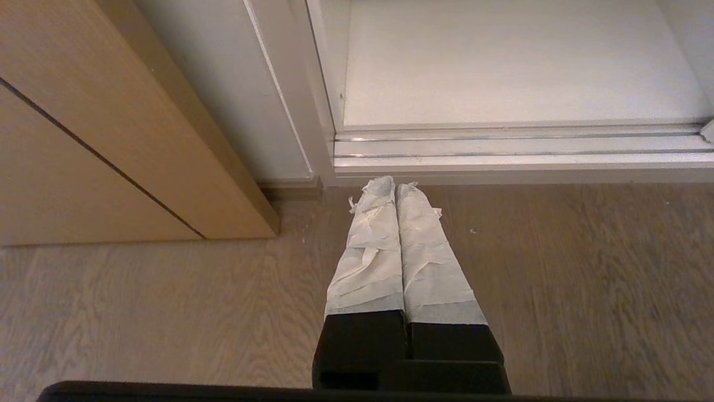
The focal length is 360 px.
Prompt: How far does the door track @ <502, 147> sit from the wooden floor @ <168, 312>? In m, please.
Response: 0.778 meters

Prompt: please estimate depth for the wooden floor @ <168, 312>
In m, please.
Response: 0.741 meters

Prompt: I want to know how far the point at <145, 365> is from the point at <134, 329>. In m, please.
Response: 0.080 meters

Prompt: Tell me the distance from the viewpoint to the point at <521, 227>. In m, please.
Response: 0.763 meters

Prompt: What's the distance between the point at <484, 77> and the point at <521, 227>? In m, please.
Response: 0.361 meters

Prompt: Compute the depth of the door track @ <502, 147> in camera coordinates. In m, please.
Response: 0.770 meters

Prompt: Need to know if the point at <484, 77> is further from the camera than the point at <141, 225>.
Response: Yes

